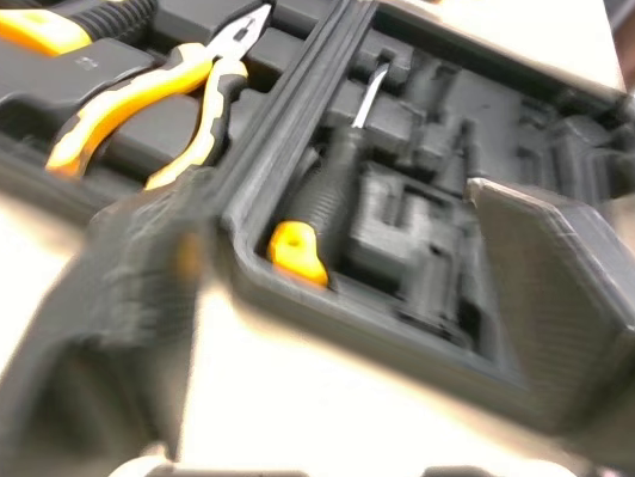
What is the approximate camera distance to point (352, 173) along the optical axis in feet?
0.677

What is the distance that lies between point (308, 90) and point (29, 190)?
0.417 ft

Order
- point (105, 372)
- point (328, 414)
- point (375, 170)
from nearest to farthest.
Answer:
point (105, 372) < point (328, 414) < point (375, 170)

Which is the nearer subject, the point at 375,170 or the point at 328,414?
the point at 328,414

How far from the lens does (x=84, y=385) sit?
61mm

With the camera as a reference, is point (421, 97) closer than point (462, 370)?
No

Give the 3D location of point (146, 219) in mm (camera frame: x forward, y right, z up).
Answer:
(69, -25, 3)

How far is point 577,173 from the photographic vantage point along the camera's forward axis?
0.248 meters

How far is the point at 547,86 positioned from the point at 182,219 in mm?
285

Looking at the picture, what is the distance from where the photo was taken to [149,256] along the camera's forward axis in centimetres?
6.3

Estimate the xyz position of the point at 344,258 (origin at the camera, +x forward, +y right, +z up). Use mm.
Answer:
(183, 10, -8)

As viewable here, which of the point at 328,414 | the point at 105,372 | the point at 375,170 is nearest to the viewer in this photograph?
the point at 105,372

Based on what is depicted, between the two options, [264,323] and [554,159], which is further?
[554,159]

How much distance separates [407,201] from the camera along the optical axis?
212 millimetres

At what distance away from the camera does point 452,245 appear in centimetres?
20.3

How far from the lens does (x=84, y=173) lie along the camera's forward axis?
0.169 meters

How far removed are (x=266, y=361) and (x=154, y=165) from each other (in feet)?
0.277

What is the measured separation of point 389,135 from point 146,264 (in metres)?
0.181

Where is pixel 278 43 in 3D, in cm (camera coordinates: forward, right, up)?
(24.2, -2.0, 10.1)

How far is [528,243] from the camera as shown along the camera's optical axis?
7.5 centimetres

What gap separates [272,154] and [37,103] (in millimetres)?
88

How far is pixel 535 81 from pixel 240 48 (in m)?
0.181

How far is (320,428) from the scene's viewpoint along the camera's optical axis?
15.3 cm
